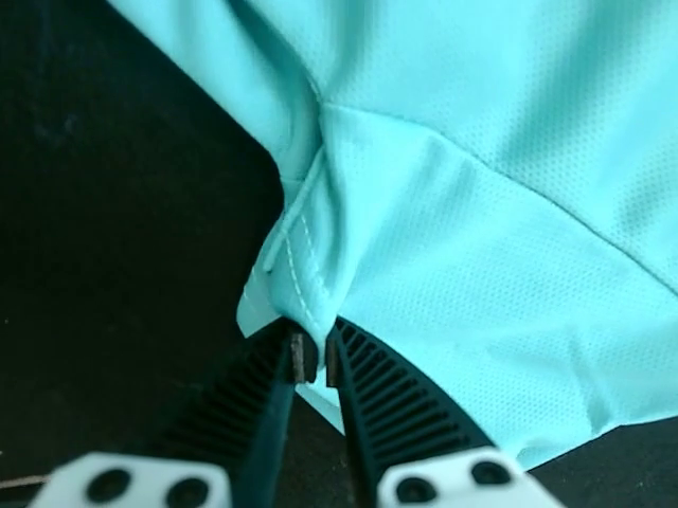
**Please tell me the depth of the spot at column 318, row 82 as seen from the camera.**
Around 4.6 inches.

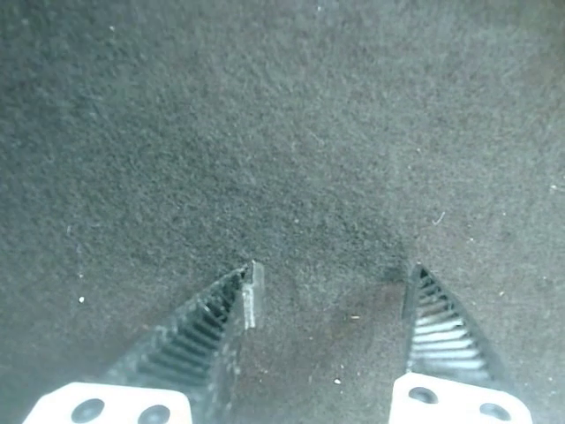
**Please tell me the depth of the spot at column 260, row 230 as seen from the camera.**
Around 5.0 inches.

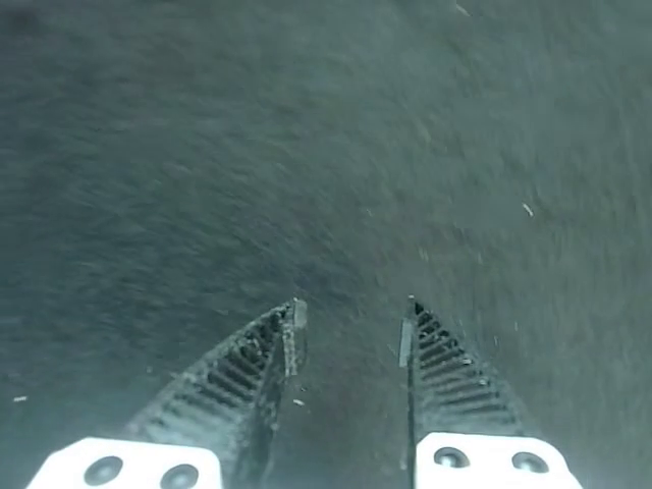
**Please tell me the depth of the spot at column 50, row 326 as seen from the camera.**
Around 5.7 inches.

